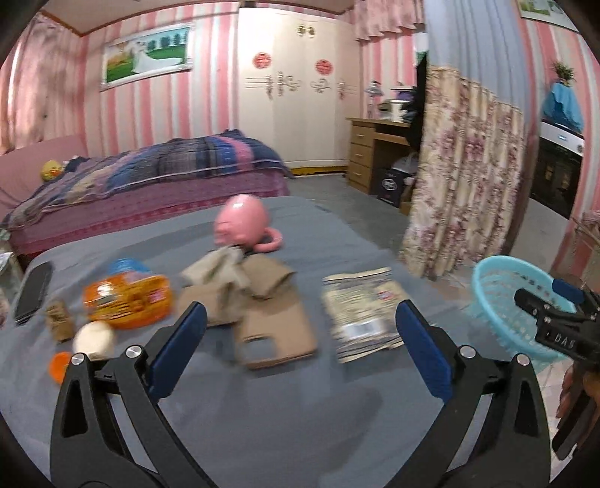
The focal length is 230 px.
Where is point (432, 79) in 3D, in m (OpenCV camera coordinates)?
(0.491, -0.593, 0.601)

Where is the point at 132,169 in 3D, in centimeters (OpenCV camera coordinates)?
(-90.9, -37.6, 98.0)

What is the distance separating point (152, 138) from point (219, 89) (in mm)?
1079

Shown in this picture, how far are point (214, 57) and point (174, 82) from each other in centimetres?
60.3

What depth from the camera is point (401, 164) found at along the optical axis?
1.897 m

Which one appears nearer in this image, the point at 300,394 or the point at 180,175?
the point at 300,394

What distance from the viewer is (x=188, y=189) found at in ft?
3.481

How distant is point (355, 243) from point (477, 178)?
85.1 cm

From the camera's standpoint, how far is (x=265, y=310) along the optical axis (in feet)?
0.793

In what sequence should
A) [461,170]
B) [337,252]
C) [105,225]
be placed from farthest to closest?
1. [105,225]
2. [461,170]
3. [337,252]

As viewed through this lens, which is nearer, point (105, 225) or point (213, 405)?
point (213, 405)

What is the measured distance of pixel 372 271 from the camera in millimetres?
290

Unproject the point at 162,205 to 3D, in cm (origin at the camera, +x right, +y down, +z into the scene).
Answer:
(-70.9, -17.0, 103.8)

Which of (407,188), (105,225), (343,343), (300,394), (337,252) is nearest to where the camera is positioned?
(300,394)

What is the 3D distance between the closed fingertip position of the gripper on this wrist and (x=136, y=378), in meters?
0.097

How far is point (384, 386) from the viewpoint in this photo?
162 mm

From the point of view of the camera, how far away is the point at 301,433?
0.425ft

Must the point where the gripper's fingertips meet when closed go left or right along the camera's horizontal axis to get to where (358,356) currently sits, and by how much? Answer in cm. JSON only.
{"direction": "right", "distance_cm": 5.2}

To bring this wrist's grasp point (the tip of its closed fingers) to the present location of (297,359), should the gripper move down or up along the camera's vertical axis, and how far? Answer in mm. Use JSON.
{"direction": "down", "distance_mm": 75}

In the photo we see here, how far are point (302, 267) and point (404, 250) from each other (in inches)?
31.88

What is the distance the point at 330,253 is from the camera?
34.1 centimetres

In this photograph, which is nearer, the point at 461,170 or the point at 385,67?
the point at 461,170

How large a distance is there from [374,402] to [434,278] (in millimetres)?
1061

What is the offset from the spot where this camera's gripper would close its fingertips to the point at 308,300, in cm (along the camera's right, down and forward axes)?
(1.0, 3.6, 12.9)

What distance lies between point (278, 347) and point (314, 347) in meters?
0.035

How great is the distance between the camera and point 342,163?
113.20 inches

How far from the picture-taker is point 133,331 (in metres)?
0.197
